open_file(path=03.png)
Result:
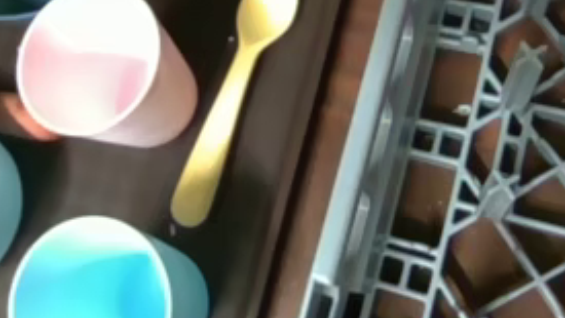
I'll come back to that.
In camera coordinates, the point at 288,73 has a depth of 0.37m.
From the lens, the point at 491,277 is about 0.33m away.
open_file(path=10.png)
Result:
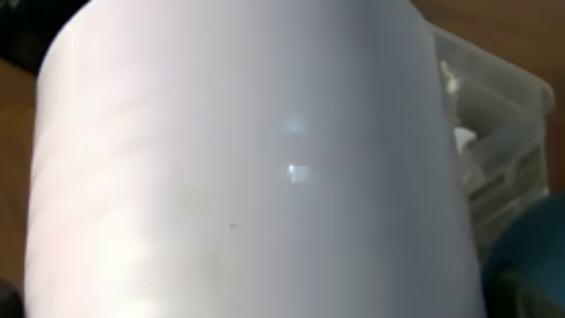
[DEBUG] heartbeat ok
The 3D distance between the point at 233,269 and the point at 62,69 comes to 0.04m.
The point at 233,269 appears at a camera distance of 0.08m.
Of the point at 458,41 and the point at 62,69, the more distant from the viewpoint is the point at 458,41.
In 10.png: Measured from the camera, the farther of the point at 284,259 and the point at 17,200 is the point at 17,200.
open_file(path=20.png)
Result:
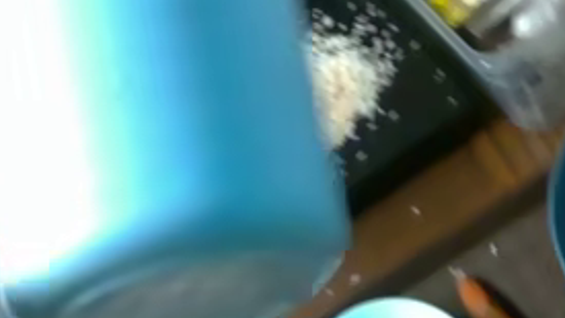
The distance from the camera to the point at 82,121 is 0.10m.
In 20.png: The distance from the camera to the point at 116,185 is 0.10m.
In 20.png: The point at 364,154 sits 0.52m from the camera.
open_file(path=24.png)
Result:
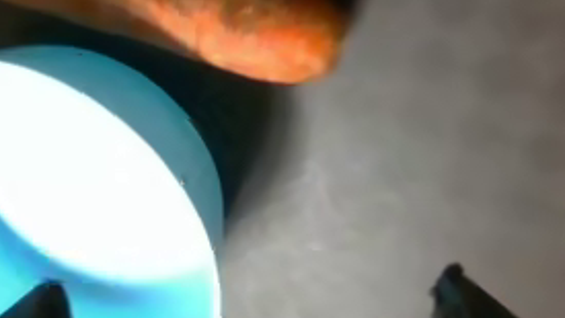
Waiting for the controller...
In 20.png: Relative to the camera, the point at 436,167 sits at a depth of 0.49m.
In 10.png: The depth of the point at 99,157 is 0.08m.
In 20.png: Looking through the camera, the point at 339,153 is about 0.54m away.
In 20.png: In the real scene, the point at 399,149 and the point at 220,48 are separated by 0.38m, point to point.
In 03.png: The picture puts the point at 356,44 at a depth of 0.37m.
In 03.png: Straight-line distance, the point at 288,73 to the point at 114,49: 0.10m.
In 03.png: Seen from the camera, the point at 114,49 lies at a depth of 0.35m.
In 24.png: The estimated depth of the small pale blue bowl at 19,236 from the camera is 0.24m.
